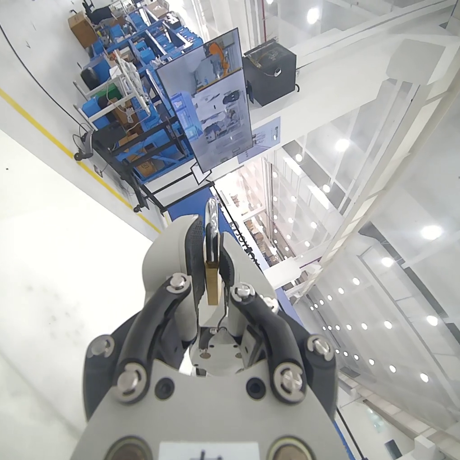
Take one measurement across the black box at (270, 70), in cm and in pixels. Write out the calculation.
Physical size ~ 74.1 cm
Opposite edges: (258, 45), (283, 95)
Apparent size = sqrt((283 - 258)**2 + (95 - 45)**2) = 56 px
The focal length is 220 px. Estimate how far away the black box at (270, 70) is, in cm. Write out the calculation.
Distance from the camera = focal length * physical size / apparent size = 220 * 74.1 / 56 = 291.1 cm
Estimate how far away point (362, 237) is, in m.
4.912
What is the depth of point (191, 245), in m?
0.106
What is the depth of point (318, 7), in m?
3.042
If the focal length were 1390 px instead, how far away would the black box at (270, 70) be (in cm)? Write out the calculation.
Distance from the camera = focal length * physical size / apparent size = 1390 * 74.1 / 56 = 1839.3 cm
